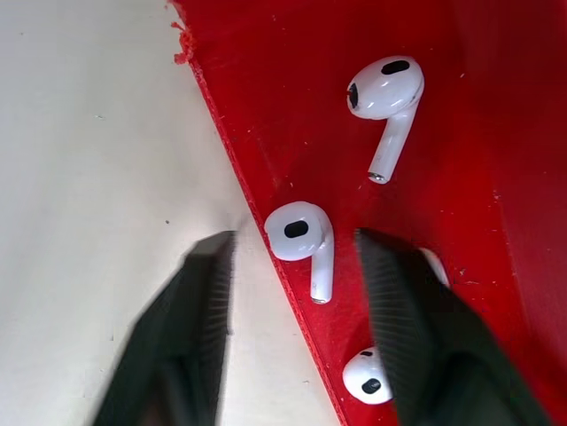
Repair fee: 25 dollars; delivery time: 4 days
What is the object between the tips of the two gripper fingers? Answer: It is a white wireless earbud.
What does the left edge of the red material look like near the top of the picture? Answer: Frayed, with loose red threads
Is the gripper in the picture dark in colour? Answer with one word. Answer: Yes
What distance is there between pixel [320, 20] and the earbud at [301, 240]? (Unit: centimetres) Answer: 5.8cm
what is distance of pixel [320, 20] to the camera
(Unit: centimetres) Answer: 9.0cm
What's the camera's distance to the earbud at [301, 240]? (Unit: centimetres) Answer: 9.5cm
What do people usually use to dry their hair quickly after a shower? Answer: A hair dryer
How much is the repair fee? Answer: The repair fee is 25 dollars.
